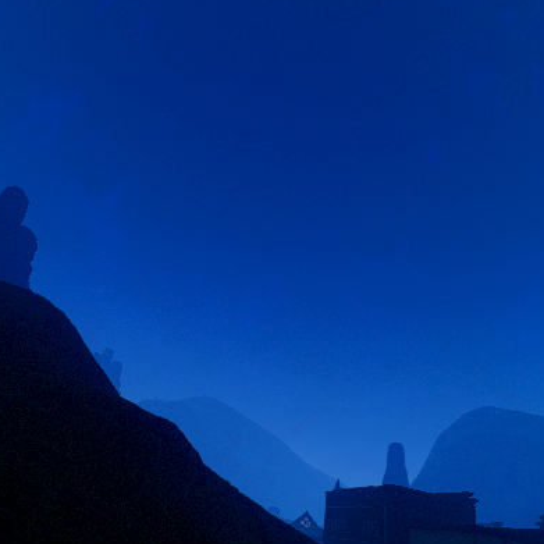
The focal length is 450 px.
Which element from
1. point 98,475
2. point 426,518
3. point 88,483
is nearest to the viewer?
point 88,483

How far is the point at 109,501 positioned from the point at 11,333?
20.9 meters

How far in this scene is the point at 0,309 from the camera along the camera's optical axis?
1416 inches

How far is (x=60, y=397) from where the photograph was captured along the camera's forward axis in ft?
87.0

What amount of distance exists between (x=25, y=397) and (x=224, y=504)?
1722cm

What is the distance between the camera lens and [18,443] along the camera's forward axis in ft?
62.7

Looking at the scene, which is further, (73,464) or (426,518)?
(426,518)

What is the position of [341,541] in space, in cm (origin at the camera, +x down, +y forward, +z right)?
(3604, 5691, 918)

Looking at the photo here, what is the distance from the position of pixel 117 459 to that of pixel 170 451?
7958 millimetres

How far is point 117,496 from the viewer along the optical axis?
19636 millimetres

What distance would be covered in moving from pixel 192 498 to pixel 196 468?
11.5ft

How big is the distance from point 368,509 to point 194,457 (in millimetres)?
30689

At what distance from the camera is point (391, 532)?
163 feet

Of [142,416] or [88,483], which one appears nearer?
[88,483]

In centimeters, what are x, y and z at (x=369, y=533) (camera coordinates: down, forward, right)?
(3160, 5189, 1162)

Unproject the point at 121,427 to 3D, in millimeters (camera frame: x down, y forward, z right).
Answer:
(9739, 26050, -9378)

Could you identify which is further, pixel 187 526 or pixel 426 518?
pixel 426 518

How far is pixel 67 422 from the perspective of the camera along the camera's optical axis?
23195 mm

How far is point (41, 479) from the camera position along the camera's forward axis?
633 inches

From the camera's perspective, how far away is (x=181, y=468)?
30.6m

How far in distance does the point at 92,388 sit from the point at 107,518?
18.7 m

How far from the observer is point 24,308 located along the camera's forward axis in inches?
1585

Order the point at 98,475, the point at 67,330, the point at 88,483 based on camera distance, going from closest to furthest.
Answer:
the point at 88,483
the point at 98,475
the point at 67,330
